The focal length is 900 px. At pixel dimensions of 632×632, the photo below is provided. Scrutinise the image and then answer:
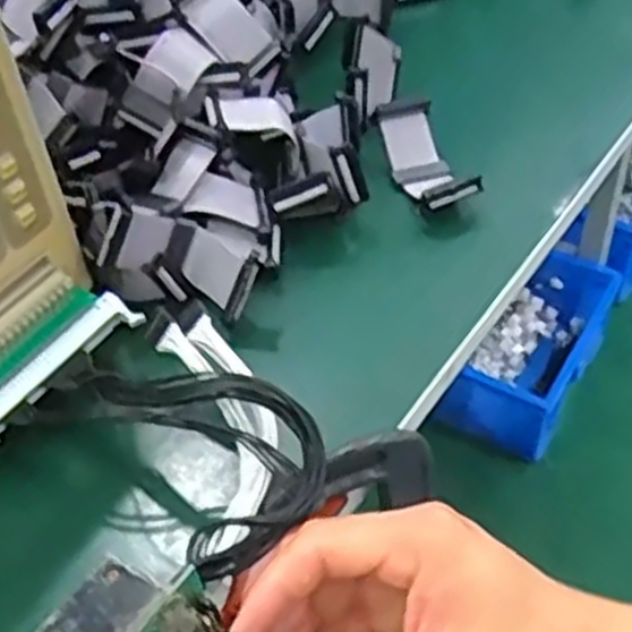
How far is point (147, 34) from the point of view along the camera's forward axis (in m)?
0.56

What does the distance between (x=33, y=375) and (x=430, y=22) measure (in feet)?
1.57

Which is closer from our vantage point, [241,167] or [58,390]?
[58,390]

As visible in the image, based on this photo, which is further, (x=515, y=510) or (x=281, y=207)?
(x=515, y=510)

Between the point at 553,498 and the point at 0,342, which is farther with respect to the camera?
the point at 553,498

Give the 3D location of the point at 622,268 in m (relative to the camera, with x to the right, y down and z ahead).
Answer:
(0.492, -0.076, 1.427)

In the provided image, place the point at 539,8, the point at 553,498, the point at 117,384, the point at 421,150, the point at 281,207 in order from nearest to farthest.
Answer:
the point at 117,384, the point at 281,207, the point at 421,150, the point at 539,8, the point at 553,498

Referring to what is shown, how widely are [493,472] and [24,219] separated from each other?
1.01m

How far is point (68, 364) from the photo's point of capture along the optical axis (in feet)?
1.50

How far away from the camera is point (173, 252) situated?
0.52m

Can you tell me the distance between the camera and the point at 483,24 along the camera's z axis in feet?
2.58

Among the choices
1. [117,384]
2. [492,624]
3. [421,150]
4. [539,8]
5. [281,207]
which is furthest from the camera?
[539,8]

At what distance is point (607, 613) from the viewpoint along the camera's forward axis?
33.4 centimetres

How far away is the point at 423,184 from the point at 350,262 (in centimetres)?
8.2

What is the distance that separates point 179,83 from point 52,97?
0.07m

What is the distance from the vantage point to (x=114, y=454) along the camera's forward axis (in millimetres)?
465

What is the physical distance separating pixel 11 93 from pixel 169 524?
0.21 metres

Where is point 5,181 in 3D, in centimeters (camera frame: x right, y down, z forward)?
(-14.6, -6.3, 44.2)

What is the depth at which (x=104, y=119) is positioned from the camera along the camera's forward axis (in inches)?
22.25

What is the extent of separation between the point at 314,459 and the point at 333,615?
0.07 metres

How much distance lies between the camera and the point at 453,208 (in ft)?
1.88

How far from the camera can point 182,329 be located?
0.47m

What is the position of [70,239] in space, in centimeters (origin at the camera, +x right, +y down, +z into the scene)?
(-13.0, -4.0, 49.2)
